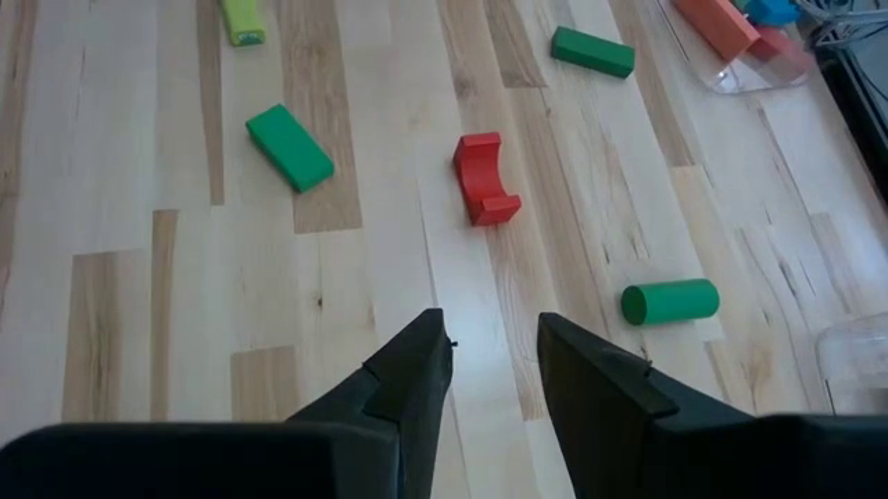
Q1. Which way would you flick the orange-red block at <491, 207>, right or left from the camera's view, to shrink its gap to the light-green cylinder at <680, 300>?
A. right
B. left
A1. A. right

Q2. Would shifting the gripper slightly leftward, as seen by the camera, bring it nearer to the light-green cylinder at <680, 300>?
A. yes
B. no
A2. B. no

Q3. Suppose the wrist-camera picture is spun 180 degrees. Of the light-green cylinder at <680, 300> or the orange-red block at <491, 207>, which ends up closer to the image's bottom?
A. the light-green cylinder
B. the orange-red block
A3. B. the orange-red block

Q4. Tearing strips off a print of this image starting at its top, which of the orange-red block at <491, 207> or the light-green cylinder at <680, 300> is torn away first?
A. the light-green cylinder
B. the orange-red block
A4. B. the orange-red block

